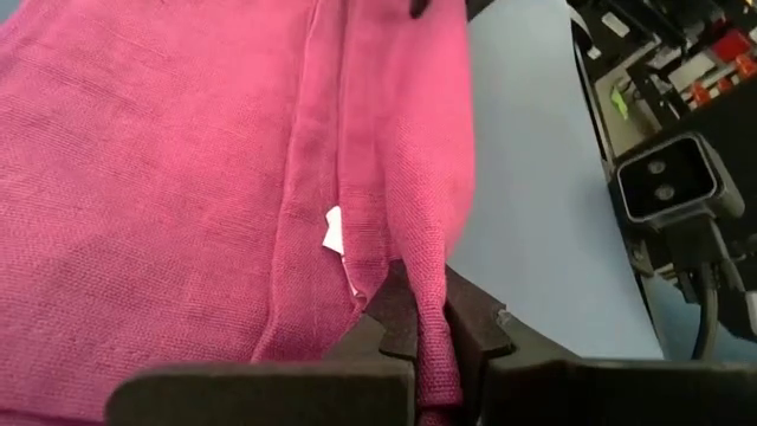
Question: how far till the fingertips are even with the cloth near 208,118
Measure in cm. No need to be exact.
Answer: 4

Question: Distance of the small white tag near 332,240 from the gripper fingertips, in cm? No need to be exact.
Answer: 3

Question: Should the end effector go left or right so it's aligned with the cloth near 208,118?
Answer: left

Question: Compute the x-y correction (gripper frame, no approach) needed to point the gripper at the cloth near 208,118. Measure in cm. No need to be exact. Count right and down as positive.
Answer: -7, -4

